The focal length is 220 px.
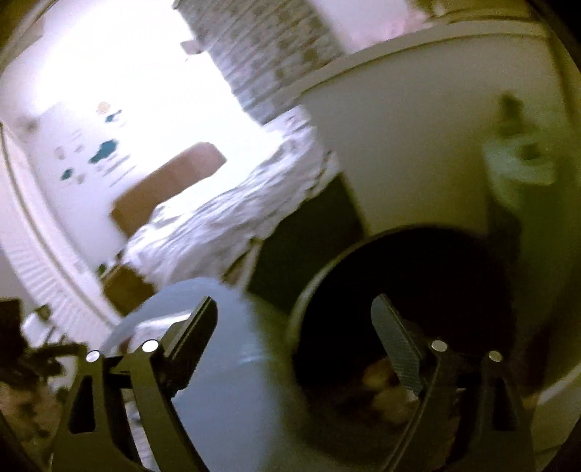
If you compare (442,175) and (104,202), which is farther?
(104,202)

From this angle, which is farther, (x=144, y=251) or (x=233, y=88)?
(x=233, y=88)

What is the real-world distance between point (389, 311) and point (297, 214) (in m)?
0.715

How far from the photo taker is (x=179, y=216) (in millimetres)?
1804

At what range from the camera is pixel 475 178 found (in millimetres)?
306

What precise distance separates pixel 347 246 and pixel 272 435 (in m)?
0.883

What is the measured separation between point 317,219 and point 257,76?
1635mm

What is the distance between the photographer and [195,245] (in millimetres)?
662

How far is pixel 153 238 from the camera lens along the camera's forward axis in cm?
162.7

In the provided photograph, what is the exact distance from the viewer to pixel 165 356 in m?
0.064

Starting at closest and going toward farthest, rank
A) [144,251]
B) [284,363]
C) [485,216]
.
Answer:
[284,363] → [485,216] → [144,251]

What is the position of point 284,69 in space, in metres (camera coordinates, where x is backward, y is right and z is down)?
(-1.427, -0.070, -1.405)

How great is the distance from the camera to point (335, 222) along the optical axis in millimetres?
903

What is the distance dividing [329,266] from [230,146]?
104.72 inches

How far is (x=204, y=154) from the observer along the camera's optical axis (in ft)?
8.243

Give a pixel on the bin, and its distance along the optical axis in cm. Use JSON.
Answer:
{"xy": [327, 276], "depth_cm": 30.4}

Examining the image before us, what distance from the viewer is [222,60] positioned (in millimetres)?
1588

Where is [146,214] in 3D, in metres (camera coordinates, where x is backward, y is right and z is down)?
(-2.072, -1.598, -0.310)
